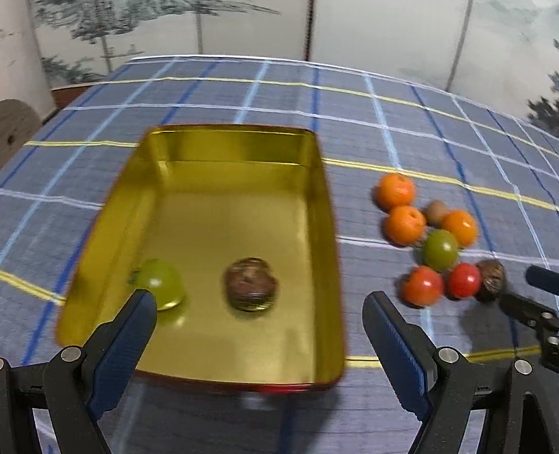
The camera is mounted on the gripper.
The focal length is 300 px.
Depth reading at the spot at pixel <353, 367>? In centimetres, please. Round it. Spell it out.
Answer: Nineteen centimetres
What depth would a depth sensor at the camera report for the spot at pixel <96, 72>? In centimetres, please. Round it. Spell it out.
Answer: One hundred eleven centimetres
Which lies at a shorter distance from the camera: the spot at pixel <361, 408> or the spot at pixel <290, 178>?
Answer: The spot at pixel <361, 408>
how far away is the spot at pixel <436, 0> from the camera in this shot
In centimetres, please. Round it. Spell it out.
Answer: Sixty centimetres
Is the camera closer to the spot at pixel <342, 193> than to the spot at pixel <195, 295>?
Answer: No
